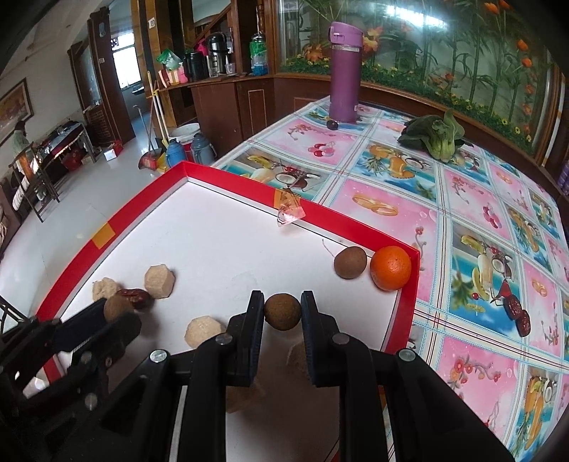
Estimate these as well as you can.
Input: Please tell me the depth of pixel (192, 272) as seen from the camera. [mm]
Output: 165 mm
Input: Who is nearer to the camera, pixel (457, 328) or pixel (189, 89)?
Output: pixel (457, 328)
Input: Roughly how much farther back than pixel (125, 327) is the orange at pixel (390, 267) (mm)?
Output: 47 mm
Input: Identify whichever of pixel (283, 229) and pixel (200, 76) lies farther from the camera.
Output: pixel (200, 76)
